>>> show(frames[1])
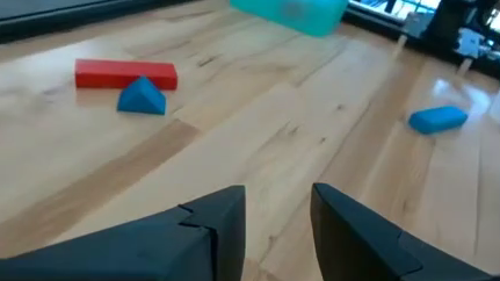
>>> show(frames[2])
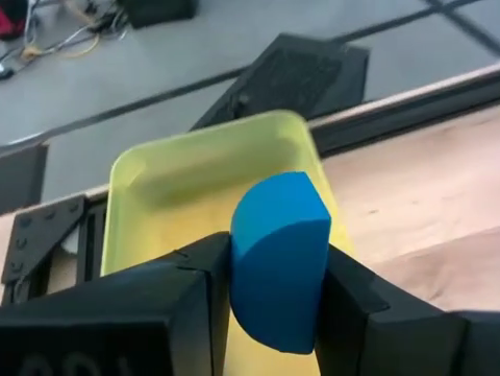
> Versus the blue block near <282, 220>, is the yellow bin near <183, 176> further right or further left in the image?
Left.
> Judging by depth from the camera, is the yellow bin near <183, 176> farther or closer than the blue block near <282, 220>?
Farther.
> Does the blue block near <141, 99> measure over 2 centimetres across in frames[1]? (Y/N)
Y.
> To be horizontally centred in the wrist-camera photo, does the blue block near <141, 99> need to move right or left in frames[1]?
Right.
